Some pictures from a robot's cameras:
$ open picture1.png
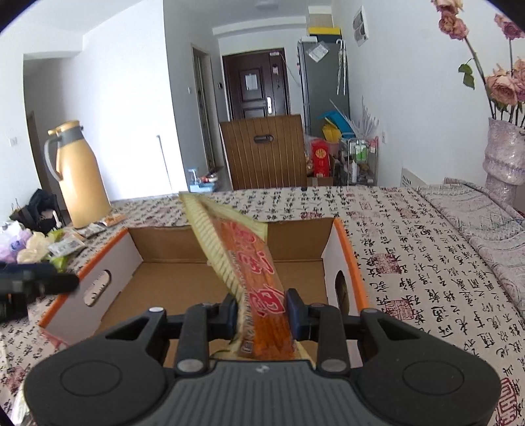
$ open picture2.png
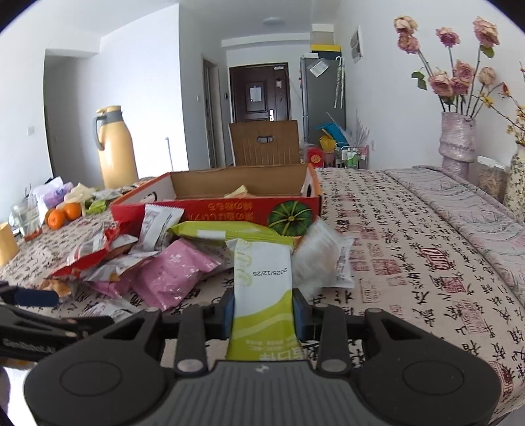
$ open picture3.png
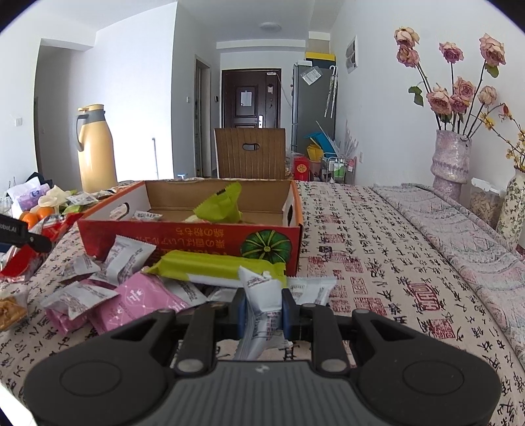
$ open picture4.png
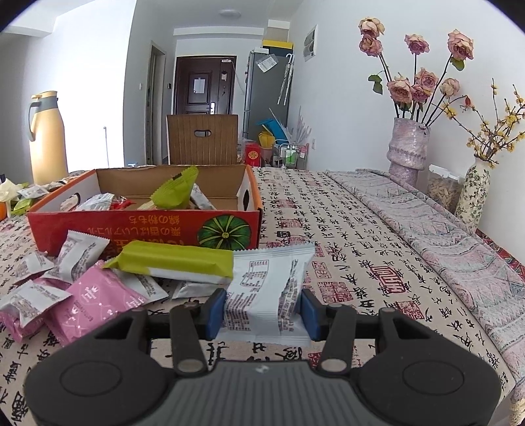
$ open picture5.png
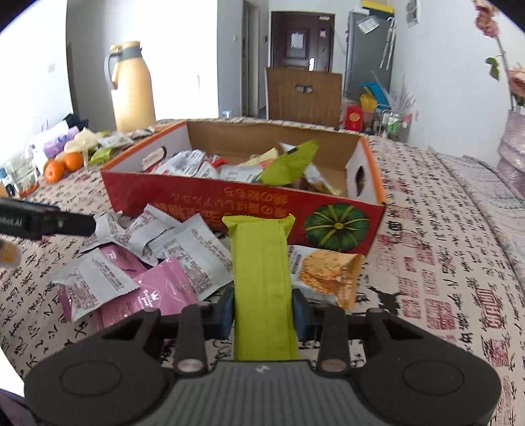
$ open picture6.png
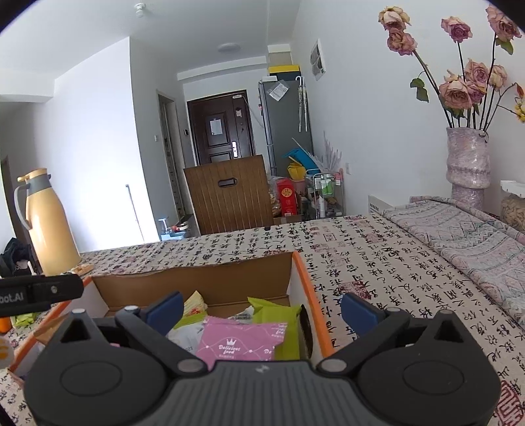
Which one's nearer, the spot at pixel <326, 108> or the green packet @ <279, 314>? the green packet @ <279, 314>
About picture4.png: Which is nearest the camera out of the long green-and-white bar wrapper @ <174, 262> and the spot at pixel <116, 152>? the long green-and-white bar wrapper @ <174, 262>
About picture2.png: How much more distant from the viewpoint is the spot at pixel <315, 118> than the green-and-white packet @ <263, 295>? 2701 mm
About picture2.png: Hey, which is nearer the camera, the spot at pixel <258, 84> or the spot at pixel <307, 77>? the spot at pixel <307, 77>
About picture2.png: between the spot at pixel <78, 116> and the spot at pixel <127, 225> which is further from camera the spot at pixel <78, 116>
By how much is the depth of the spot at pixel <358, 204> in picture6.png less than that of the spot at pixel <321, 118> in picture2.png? 1158 mm
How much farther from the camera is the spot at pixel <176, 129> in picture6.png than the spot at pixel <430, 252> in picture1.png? 3299 mm
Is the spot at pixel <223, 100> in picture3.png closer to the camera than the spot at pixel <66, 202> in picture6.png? no
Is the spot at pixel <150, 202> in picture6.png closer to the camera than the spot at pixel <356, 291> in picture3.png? no
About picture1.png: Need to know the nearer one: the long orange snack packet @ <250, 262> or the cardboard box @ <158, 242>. the long orange snack packet
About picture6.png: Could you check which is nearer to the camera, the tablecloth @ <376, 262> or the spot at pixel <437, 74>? the tablecloth @ <376, 262>
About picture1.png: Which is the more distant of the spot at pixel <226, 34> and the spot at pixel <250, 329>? the spot at pixel <226, 34>
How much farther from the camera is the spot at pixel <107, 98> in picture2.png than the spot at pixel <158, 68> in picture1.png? 411 mm
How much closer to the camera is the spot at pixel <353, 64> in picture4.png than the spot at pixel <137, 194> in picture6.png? 1419 mm
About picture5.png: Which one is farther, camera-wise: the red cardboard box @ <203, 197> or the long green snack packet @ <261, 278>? the red cardboard box
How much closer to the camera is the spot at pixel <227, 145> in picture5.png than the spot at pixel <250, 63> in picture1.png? 3288 mm
